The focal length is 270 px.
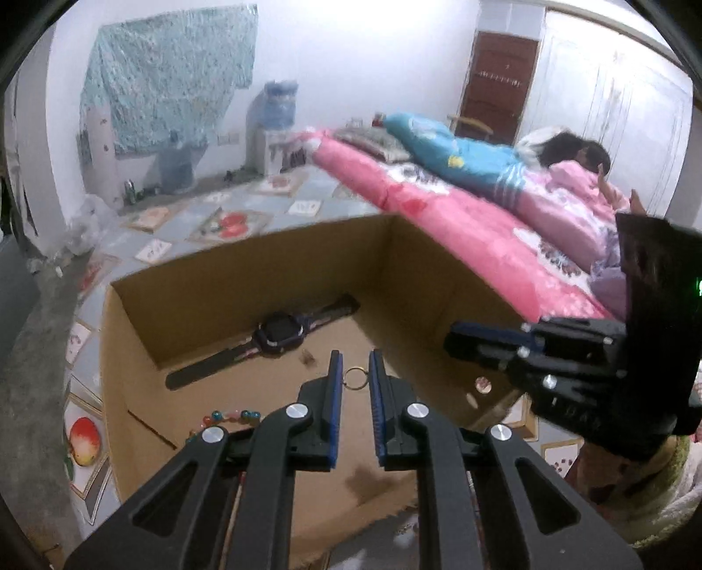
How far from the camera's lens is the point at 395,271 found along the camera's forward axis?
0.32 m

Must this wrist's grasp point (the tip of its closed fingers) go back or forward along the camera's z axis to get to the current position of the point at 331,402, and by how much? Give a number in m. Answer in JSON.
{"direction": "back", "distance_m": 0.046}

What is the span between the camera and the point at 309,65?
1.55 m

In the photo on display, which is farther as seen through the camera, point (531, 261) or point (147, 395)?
point (531, 261)

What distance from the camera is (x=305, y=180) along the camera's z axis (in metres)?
0.59

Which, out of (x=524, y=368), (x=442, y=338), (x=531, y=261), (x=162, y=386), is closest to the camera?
(x=524, y=368)

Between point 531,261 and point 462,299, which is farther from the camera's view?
point 531,261

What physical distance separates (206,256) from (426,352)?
0.824 ft

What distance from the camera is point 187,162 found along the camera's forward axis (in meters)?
1.57

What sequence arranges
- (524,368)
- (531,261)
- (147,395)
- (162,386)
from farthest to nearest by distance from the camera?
(531,261)
(162,386)
(147,395)
(524,368)

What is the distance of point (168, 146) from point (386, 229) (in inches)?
79.96

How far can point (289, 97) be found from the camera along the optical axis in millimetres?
1545

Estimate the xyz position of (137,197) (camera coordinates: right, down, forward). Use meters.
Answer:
(-1.628, -0.743, 1.461)

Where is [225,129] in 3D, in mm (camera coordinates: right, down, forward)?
(-948, -1249, 1587)

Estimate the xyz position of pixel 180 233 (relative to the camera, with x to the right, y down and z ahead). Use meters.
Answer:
(-0.303, -0.108, 0.399)

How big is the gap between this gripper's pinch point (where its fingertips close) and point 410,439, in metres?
0.06

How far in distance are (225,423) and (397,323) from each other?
22.2 centimetres

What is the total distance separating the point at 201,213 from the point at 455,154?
707mm

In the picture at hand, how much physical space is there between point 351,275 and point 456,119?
7.817 feet

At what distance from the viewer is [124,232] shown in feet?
1.26

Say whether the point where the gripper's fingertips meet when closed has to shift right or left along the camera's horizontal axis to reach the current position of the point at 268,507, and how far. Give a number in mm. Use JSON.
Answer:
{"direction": "left", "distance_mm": 18}

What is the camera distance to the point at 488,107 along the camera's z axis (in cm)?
214.6

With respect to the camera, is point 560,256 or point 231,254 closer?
point 231,254

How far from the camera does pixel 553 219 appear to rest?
529mm

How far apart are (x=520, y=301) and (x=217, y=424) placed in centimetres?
42.1

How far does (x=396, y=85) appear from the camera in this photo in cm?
201.2

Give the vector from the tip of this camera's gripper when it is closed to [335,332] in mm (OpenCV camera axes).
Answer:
(-17, 7, 168)
